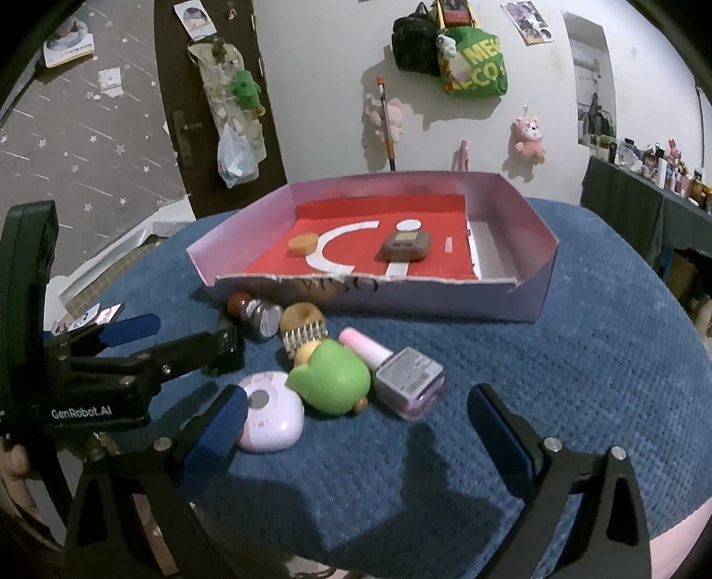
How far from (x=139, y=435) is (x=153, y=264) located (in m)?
0.428

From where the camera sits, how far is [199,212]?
0.916m

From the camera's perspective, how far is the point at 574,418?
0.372ft

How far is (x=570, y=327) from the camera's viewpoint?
16.6 centimetres

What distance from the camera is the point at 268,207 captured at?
1.141ft

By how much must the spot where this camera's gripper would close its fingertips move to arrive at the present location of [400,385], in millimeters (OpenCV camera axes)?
(22, 4, 11)

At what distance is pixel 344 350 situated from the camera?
156 mm

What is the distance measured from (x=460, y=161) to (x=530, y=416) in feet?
4.797

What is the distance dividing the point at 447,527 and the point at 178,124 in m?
1.261

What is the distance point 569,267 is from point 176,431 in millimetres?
392

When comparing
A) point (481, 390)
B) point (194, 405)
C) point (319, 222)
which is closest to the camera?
point (481, 390)

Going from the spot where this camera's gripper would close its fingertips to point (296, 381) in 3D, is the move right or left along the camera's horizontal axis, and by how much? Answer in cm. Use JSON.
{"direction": "left", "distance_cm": 3.4}

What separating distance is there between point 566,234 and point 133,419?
453 millimetres

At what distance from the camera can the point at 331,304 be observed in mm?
217

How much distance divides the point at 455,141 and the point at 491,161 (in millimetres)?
221

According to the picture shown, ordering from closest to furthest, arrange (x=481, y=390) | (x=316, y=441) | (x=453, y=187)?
1. (x=481, y=390)
2. (x=316, y=441)
3. (x=453, y=187)

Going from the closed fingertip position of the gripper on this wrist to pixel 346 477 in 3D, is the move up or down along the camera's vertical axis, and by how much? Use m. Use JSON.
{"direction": "down", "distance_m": 0.050}

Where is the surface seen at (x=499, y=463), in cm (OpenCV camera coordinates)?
(4.9, 5.3, 7.4)

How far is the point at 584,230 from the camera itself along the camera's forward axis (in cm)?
29.2

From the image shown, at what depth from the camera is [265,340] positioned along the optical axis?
0.701 ft

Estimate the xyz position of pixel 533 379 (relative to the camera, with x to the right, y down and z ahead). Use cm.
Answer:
(11.3, 4.4, 14.3)

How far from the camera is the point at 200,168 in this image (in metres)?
0.880

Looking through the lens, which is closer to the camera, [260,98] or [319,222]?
[319,222]

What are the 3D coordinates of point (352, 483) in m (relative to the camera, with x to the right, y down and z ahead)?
(-0.002, 0.088, 0.118)

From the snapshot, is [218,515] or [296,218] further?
[296,218]

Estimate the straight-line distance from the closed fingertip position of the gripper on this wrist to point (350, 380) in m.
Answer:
0.012

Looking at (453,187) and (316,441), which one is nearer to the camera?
(316,441)
